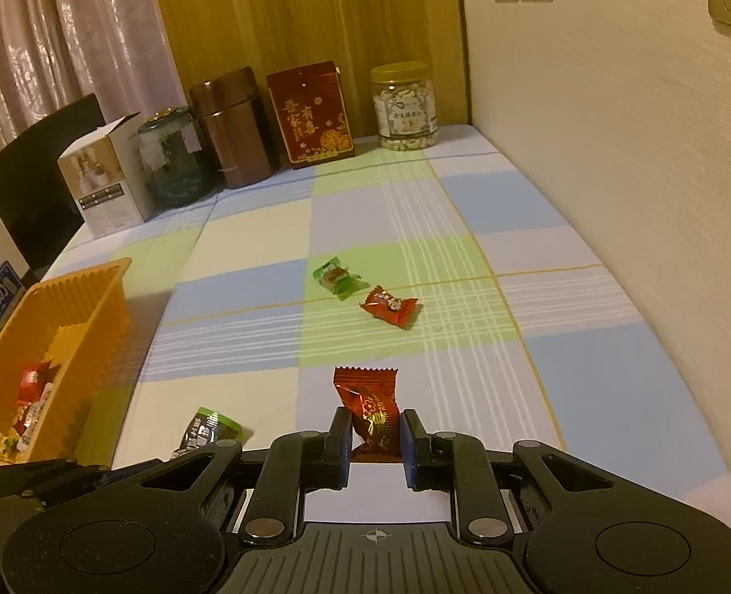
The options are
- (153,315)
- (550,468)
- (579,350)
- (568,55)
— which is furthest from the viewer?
(153,315)

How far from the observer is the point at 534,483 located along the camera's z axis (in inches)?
2.60

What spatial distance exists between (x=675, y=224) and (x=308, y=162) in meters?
0.530

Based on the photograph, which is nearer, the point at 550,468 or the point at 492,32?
the point at 550,468

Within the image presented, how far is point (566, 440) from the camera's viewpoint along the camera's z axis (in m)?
0.206

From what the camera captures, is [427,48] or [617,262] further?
[427,48]

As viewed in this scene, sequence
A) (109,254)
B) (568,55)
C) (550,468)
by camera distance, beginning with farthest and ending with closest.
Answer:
(109,254)
(568,55)
(550,468)

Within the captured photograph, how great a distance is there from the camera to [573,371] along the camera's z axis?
243 millimetres

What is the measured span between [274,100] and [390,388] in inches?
20.76

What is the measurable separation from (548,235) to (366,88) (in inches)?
17.04

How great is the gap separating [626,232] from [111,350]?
0.526m

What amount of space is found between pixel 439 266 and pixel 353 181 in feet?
0.771

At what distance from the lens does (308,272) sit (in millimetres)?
384

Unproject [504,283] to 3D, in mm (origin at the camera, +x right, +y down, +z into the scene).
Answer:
(124, -14, 324)

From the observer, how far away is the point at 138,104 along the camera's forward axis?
1.230 m

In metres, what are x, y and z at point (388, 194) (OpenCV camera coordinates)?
(0.030, -0.133, 0.480)

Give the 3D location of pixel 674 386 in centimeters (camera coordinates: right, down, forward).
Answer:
(23.3, 6.2, 20.9)

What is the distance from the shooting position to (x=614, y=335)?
0.257 meters

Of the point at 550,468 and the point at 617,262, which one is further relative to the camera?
the point at 617,262

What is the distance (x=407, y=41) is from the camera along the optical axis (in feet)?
1.804

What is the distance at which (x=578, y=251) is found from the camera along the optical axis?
33.9 cm

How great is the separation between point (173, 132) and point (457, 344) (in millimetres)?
547

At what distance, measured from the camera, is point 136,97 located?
3.968 ft
